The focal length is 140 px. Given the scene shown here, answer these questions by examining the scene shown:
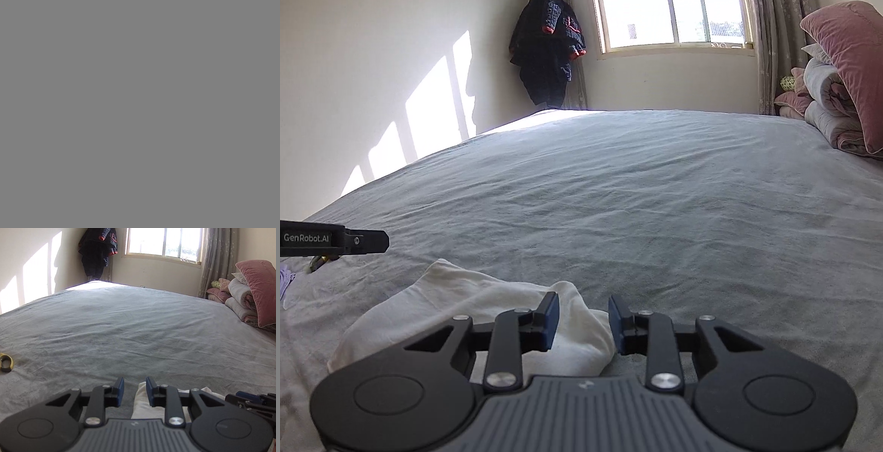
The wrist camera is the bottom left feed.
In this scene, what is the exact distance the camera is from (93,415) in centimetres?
6.1

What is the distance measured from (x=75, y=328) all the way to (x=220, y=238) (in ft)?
8.705

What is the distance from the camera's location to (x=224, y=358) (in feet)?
1.256

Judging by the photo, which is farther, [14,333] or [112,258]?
[112,258]

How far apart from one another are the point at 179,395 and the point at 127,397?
0.163m

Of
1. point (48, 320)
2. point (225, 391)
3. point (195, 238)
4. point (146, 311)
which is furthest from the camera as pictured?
point (195, 238)

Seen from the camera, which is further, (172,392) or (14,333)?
(14,333)

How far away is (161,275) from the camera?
231.6 centimetres

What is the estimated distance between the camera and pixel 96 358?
32.0 centimetres

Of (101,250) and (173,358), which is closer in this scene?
(173,358)

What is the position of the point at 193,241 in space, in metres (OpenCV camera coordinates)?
(1.050, -1.850, 2.052)

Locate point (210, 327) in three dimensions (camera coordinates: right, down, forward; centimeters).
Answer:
(34.4, -6.3, 61.5)

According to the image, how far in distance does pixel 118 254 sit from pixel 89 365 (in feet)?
8.411

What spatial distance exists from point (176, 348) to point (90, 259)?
2.169 metres

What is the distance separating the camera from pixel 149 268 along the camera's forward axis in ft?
7.555

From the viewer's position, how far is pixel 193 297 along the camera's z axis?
1.393 m

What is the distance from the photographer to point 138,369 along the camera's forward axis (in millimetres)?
304

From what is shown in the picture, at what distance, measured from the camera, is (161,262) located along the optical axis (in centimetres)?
222.9

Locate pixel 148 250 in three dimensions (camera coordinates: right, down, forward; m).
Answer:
(0.195, -1.663, 2.254)

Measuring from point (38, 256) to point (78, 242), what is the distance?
0.913m

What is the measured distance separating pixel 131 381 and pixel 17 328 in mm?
496

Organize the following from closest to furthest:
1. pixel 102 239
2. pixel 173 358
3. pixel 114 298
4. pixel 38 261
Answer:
pixel 173 358 → pixel 114 298 → pixel 38 261 → pixel 102 239

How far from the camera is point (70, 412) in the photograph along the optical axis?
0.212 feet
